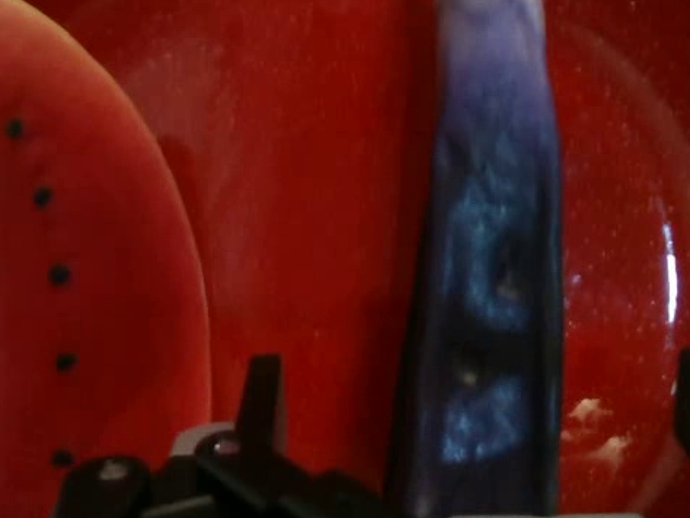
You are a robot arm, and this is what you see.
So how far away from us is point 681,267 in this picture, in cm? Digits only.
23.2
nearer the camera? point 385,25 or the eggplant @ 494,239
eggplant @ 494,239
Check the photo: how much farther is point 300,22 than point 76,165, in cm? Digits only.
5.3
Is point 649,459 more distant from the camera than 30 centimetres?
no
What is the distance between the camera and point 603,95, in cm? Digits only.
23.5
